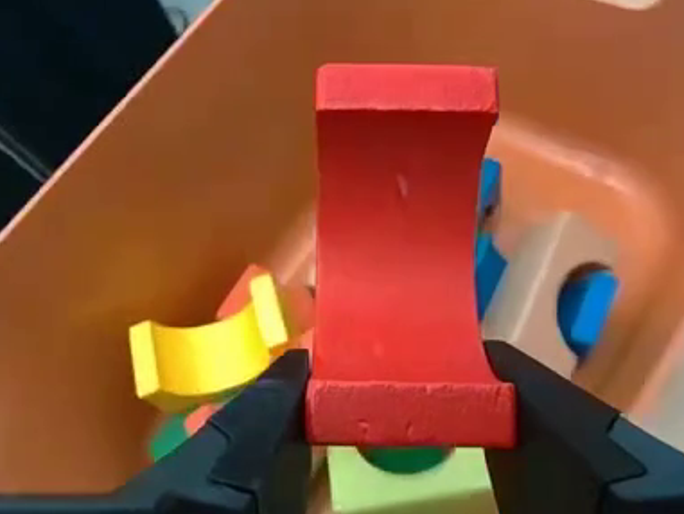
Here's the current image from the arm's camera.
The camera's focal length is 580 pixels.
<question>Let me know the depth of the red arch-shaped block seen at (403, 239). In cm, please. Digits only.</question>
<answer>9.8</answer>
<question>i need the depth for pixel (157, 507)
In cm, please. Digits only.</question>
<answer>3.8</answer>
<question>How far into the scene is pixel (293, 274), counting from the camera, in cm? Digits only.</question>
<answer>28.4</answer>
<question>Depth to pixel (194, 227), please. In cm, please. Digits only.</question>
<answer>24.7</answer>
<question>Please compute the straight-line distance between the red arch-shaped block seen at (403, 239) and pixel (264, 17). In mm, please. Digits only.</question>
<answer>166</answer>
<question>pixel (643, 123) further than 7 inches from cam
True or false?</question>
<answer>True</answer>
